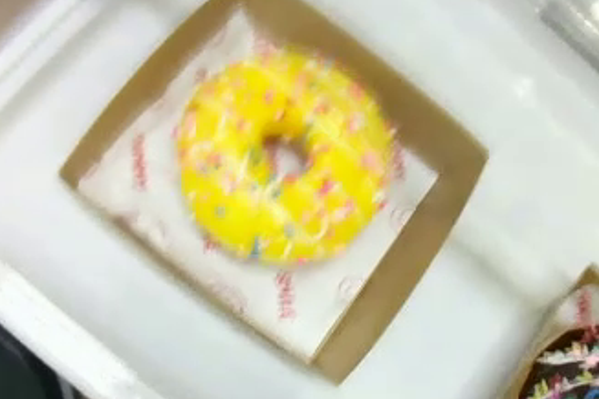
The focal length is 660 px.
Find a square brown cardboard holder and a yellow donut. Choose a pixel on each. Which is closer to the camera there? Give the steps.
Square brown cardboard holder: pixel (433, 134), depth ≈ 30.1 cm
Yellow donut: pixel (290, 97), depth ≈ 27.1 cm
Comparison: 27.1 < 30.1
Closer: yellow donut
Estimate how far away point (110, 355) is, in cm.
25.3
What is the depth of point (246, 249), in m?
0.265
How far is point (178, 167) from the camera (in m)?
0.265
